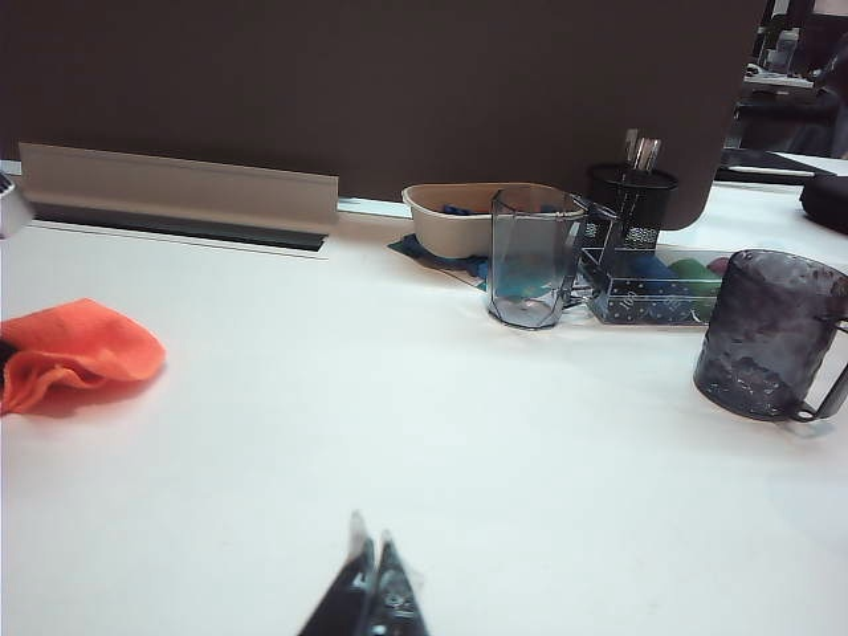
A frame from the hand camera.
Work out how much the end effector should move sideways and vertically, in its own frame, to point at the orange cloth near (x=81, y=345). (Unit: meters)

Left 0.210 meters, down 0.127 meters

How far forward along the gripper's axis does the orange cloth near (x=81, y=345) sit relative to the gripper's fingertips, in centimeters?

24.0 centimeters

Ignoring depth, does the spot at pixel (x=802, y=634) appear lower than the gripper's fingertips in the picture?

Yes

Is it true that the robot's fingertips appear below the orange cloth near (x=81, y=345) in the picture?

Yes

